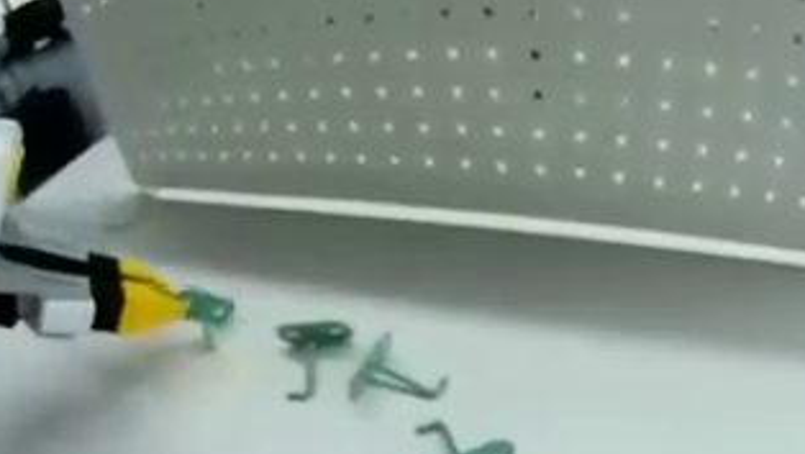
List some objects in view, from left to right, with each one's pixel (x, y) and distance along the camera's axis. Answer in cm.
1. green hook: [206, 309], 33.7 cm
2. green hook: [306, 342], 31.8 cm
3. green hook: [375, 370], 28.8 cm

